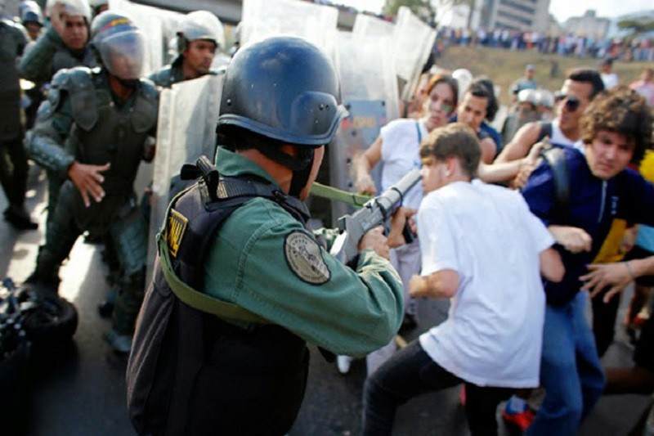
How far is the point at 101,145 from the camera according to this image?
300 centimetres

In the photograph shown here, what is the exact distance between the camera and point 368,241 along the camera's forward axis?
152 centimetres

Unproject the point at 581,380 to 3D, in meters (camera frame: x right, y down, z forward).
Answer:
(1.21, 0.77, 2.36)

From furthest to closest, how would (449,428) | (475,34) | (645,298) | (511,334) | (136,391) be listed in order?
(475,34) → (645,298) → (449,428) → (511,334) → (136,391)

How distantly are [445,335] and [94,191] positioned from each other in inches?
79.2

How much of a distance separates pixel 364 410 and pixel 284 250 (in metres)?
1.44

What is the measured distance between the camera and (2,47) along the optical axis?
4.18m

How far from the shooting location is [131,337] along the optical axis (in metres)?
3.08

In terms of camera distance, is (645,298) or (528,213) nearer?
(528,213)

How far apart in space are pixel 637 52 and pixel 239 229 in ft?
154

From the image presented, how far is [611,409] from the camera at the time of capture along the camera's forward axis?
10.4ft

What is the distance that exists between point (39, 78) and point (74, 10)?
773mm

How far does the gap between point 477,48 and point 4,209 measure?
47541 millimetres

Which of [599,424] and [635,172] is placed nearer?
[635,172]

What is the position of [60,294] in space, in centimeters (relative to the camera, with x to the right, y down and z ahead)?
(-198, 57, 370)

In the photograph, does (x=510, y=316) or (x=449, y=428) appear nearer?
(x=510, y=316)

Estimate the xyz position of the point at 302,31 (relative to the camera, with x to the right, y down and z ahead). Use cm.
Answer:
(-21, -160, 427)

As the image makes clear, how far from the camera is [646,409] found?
2.80 m

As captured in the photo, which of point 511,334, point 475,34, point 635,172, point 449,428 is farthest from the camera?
point 475,34

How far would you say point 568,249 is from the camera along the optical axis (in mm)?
2111

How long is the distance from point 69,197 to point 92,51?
0.94 m

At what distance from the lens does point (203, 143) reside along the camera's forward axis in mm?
2924

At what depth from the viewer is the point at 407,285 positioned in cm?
321
